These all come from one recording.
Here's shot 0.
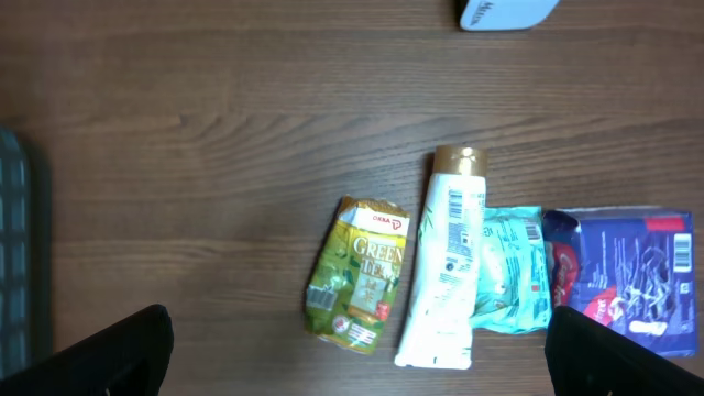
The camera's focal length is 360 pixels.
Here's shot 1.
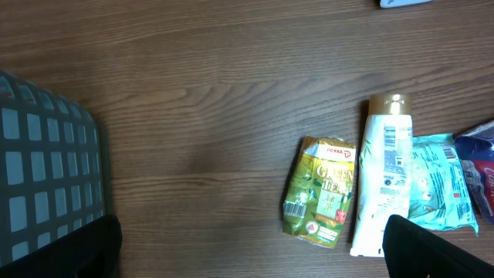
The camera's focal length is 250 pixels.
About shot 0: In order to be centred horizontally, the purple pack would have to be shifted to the left.
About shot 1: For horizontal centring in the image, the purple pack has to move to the left.
